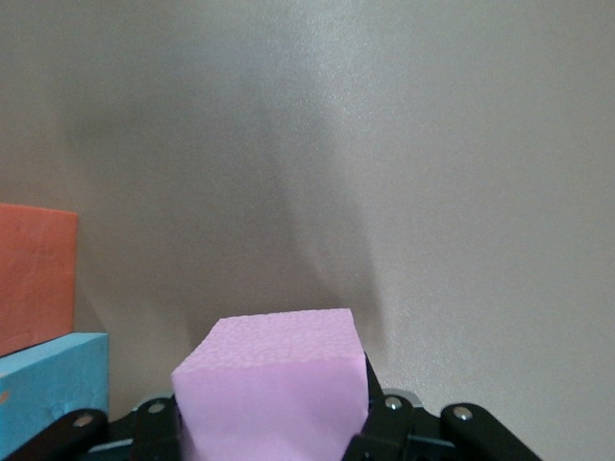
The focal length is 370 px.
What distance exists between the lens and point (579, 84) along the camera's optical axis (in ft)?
0.594

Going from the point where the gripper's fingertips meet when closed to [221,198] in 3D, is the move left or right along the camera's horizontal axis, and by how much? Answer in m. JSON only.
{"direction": "left", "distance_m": 0.033}

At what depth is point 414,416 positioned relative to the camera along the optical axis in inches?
4.28

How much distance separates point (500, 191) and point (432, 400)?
0.346ft

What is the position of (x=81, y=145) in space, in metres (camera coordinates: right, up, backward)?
(-0.116, 0.044, -0.187)

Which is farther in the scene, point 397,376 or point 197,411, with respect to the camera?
point 397,376

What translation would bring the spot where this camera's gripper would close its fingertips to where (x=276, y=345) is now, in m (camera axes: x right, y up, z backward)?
(-0.001, 0.021, 0.037)

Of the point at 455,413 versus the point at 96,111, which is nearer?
the point at 455,413

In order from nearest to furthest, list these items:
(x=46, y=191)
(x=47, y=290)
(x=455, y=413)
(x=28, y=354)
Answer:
(x=455, y=413)
(x=28, y=354)
(x=47, y=290)
(x=46, y=191)

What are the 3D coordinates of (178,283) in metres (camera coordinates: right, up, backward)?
(-0.065, -0.025, -0.182)

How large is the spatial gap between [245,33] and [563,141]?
16.7 centimetres

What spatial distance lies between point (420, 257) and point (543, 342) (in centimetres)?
7.1

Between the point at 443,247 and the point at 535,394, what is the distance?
8.2cm

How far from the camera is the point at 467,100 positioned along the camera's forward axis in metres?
0.182

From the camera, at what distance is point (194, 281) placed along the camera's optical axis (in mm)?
182

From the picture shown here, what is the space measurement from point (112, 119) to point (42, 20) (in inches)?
2.55

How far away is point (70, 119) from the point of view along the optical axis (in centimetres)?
18.8

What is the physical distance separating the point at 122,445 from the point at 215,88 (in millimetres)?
156

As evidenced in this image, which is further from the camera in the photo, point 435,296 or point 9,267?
point 435,296

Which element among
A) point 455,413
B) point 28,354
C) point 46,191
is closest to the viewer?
point 455,413

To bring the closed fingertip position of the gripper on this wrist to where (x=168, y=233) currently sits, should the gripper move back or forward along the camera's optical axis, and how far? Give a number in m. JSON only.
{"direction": "forward", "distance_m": 0.020}

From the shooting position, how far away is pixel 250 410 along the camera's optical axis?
111 millimetres

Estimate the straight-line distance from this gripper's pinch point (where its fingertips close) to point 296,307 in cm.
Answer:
2.8

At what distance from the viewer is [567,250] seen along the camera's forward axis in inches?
6.99

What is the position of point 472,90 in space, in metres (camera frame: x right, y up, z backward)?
(0.080, 0.070, -0.183)

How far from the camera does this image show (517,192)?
0.589 ft

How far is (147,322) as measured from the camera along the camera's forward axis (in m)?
0.182
